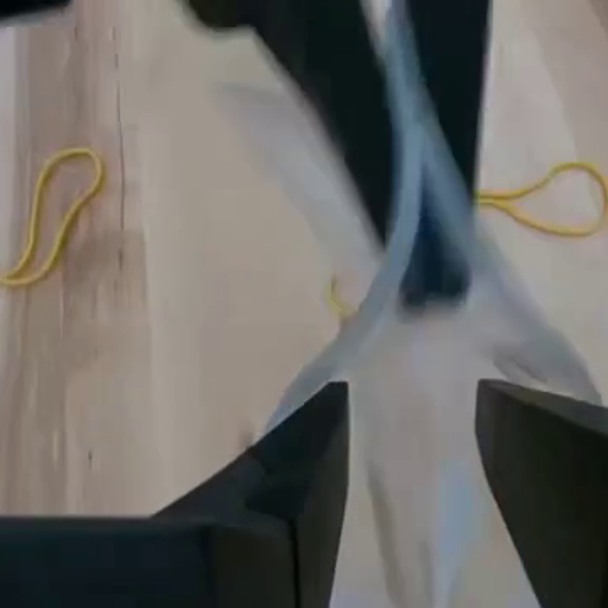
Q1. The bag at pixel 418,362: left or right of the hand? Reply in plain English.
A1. Going by the photo, right.

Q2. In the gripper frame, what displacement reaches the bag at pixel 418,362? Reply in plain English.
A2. You'd move 15 mm to the right, 55 mm down and 128 mm forward.

